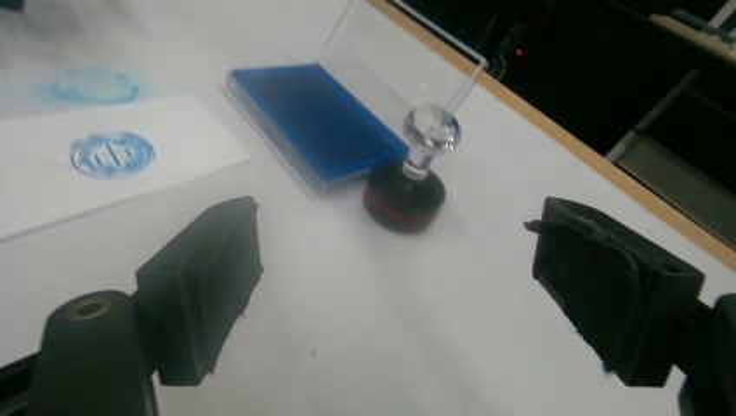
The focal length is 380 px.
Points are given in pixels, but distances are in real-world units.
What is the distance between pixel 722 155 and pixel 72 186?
180.5cm

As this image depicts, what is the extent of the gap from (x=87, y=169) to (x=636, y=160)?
1.783 m

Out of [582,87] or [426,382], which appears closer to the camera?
[426,382]

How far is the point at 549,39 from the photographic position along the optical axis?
1.762m

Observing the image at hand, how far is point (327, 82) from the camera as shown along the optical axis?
1.081ft

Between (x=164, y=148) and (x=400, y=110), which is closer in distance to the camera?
(x=164, y=148)

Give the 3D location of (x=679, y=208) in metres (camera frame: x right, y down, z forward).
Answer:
(1.212, 0.005, 1.452)

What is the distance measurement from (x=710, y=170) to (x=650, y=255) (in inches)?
69.19

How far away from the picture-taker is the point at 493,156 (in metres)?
0.358

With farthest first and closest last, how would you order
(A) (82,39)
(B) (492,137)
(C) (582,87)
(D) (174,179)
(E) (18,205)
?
(C) (582,87) > (B) (492,137) > (A) (82,39) > (D) (174,179) > (E) (18,205)

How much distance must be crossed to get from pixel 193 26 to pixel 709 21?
145.5cm

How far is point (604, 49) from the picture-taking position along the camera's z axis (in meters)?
1.523

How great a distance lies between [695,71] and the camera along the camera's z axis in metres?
1.279

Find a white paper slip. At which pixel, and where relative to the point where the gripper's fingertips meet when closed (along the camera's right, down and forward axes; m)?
[96,177], offset (-0.159, -0.023, 0.095)

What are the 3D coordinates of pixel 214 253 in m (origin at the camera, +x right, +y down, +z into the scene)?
(-0.029, 0.009, 0.071)

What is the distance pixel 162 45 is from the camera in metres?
0.318

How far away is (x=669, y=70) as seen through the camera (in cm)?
133.2

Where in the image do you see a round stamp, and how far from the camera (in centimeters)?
[412, 186], 24.0 centimeters

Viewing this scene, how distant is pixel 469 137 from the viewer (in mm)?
370
